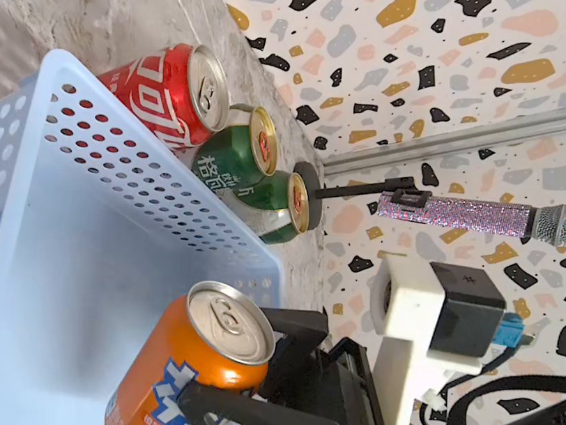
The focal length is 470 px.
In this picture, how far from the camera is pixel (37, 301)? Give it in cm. 28.2 cm
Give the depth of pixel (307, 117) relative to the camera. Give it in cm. 91.8 cm
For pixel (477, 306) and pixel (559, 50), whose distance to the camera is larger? pixel (559, 50)
